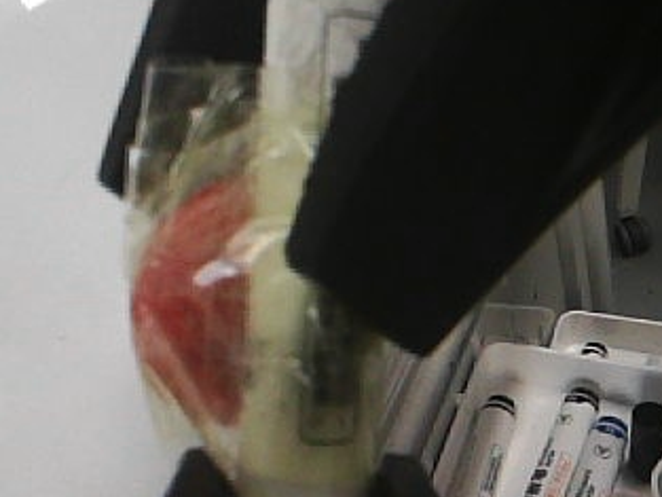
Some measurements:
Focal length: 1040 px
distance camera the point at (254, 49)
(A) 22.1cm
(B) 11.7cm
(B)
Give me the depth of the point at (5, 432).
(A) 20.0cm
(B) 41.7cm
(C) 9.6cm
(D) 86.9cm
(A)
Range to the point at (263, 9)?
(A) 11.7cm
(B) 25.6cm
(A)
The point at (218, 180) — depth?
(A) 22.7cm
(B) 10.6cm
(B)
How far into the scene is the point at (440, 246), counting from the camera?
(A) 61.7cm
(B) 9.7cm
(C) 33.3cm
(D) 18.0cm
(B)
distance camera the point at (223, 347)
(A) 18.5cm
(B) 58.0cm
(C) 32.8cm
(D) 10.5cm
(D)
